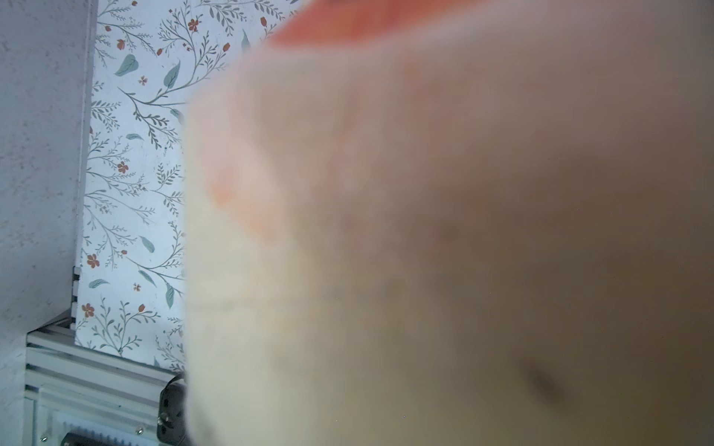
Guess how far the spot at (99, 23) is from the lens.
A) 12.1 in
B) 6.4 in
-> A
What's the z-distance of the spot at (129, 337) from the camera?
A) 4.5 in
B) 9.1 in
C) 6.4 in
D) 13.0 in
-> D
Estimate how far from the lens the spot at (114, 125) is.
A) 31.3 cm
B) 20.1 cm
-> A
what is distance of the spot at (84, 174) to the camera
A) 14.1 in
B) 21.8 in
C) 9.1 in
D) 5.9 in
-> A
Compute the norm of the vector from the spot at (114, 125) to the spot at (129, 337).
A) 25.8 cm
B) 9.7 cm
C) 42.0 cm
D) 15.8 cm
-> A
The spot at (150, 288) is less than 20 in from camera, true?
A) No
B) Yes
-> B
